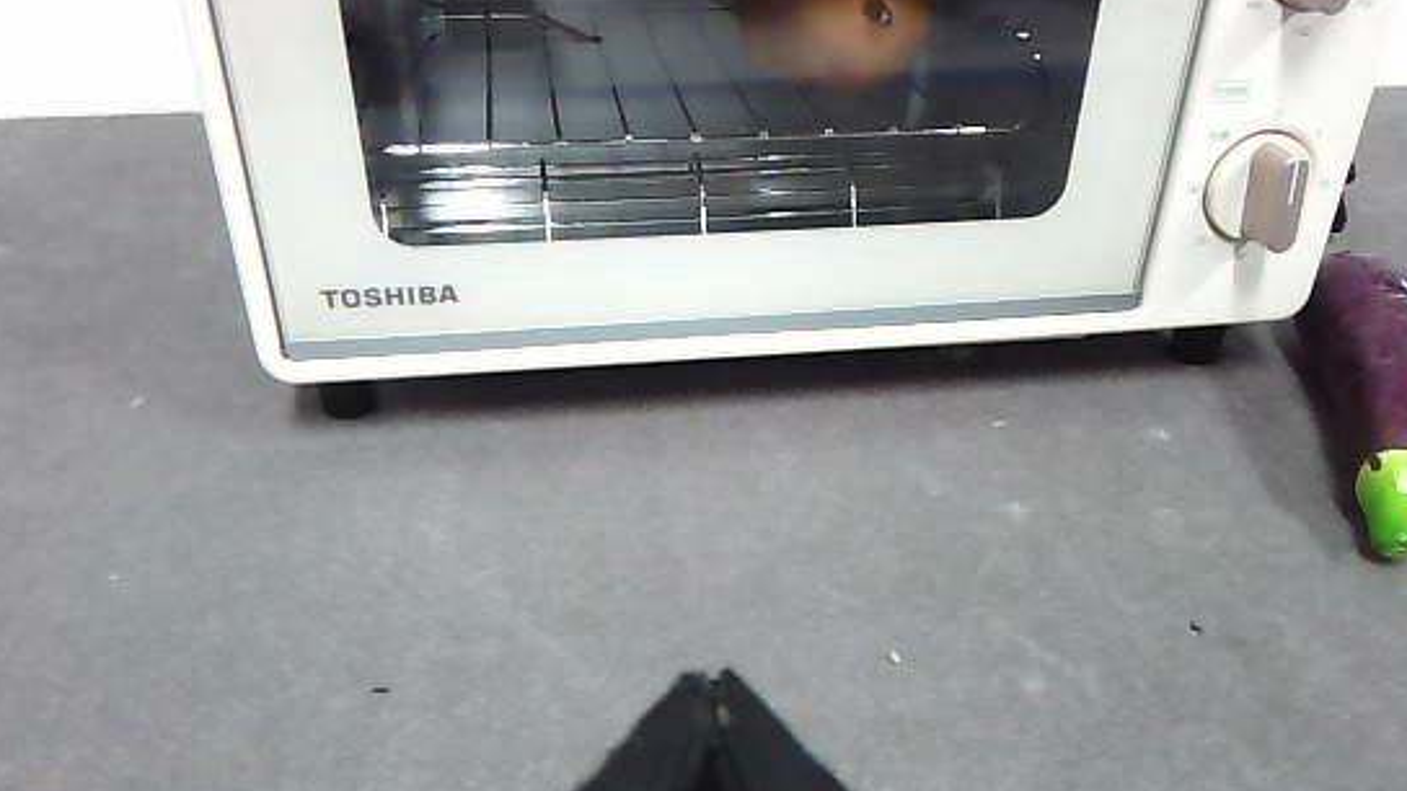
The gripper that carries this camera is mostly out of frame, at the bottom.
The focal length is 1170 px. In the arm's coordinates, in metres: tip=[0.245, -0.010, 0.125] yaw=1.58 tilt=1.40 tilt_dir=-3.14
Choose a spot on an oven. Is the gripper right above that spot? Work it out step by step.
Oven: at (898, 11)
Spot straight below the gripper: below the image
Gap right in the image ~ 0.057 m
Gap up in the image ~ 0.276 m
Image right, in the arm's axes = (cos(yaw), sin(yaw)) = (cos(1.58), sin(1.58)) = (-0.009, 1.000)
Image up, in the arm's axes = (-sin(yaw), cos(yaw)) = (-1.000, -0.009)
Move = gap right * image right + gap up * image up = 0.057 * (-0.009, 1.000) + 0.276 * (-1.000, -0.009) = (-0.277, 0.055) m
Goal = tip + move = (0.245, -0.010) + (-0.277, 0.055) = (-0.032, 0.045) m
Length of the move = sqrt((-0.277)**2 + 0.055**2) = 0.282 m
Lined up (within 0.02 m)? 0.282 >= 0.02, so no
